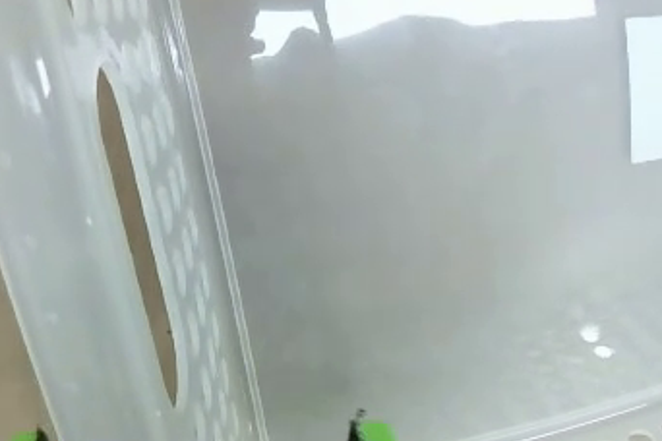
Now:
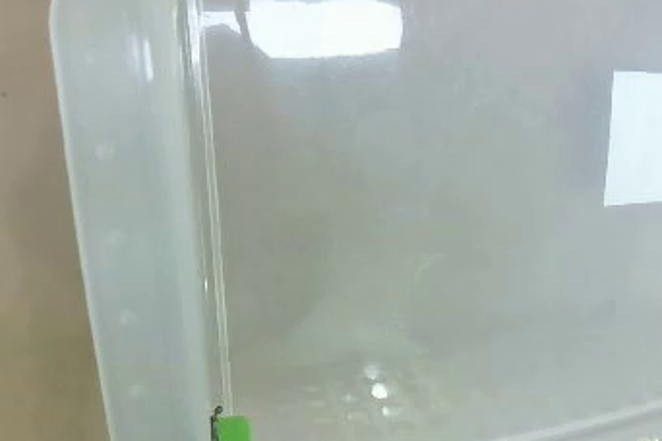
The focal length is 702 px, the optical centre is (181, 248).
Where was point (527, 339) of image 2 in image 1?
out of view
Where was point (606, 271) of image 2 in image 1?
out of view
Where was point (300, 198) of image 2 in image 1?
out of view
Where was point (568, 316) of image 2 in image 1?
out of view
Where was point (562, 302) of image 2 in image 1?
out of view
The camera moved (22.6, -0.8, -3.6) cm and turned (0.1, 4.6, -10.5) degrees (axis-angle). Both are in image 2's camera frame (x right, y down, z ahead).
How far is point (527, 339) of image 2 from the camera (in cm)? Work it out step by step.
Match in image 1: out of view, so can't triangulate
Depth by eye ≈ 19.0 cm
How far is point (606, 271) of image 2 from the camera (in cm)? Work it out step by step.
Match in image 1: out of view, so can't triangulate
Depth by eye ≈ 18.5 cm
